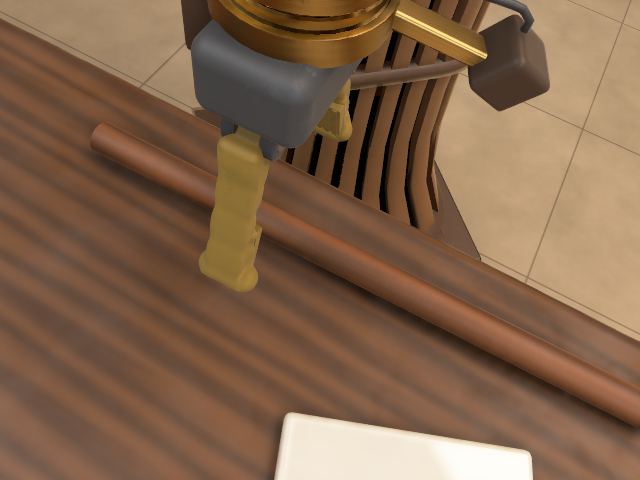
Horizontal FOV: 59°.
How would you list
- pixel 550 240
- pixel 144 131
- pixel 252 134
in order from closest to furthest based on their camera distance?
pixel 252 134
pixel 144 131
pixel 550 240

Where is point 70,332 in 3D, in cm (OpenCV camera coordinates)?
(-13.3, 4.9, 30.1)

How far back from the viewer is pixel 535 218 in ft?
4.274

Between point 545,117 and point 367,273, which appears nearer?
point 367,273

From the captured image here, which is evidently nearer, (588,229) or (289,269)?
(289,269)

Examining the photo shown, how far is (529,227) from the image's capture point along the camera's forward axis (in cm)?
128.8

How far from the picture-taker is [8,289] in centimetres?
30.8

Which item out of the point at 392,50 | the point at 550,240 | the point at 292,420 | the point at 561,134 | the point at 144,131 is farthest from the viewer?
the point at 561,134

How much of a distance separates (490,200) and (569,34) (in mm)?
698

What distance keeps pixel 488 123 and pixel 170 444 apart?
4.338 feet

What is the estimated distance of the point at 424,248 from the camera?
1.158 feet

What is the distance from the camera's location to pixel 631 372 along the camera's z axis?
0.327 m

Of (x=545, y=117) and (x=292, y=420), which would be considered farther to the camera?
(x=545, y=117)

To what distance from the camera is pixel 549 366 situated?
30.4cm

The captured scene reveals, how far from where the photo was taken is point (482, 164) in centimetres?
136.5

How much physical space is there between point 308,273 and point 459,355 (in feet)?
0.323

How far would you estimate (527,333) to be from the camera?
0.312 meters

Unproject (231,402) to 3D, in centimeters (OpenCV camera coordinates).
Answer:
(-4.6, 8.4, 29.2)

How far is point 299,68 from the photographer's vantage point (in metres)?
0.189

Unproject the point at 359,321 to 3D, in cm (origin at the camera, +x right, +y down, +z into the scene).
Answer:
(2.3, 4.7, 32.3)

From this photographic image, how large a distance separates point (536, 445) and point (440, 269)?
11.0 centimetres

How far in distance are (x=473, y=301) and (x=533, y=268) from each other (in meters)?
0.971

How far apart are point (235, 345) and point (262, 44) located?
174mm
